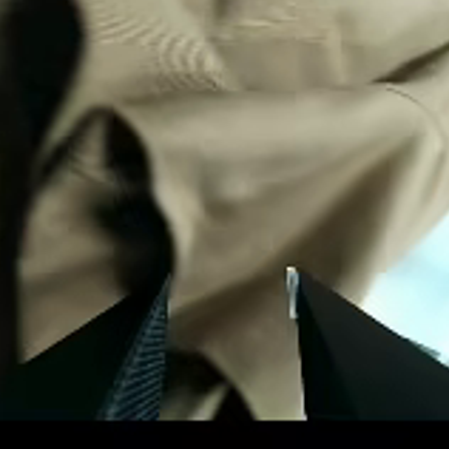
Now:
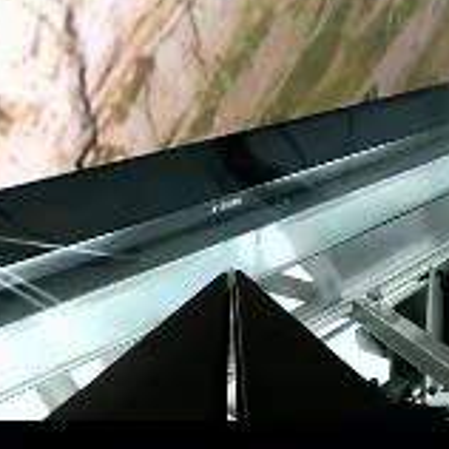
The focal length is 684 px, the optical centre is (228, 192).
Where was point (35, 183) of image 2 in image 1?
out of view
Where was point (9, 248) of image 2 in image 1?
out of view
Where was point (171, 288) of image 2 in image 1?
out of view
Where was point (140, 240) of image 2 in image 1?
out of view
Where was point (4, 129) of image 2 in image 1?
out of view
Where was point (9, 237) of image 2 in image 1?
out of view
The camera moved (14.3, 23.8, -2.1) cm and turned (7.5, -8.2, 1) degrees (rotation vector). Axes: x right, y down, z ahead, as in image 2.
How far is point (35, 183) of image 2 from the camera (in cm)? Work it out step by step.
Same point in image 1: out of view, so can't triangulate
Depth by eye ≈ 37.1 cm
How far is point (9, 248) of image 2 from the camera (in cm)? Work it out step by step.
Same point in image 1: out of view, so can't triangulate
Depth by eye ≈ 36.8 cm
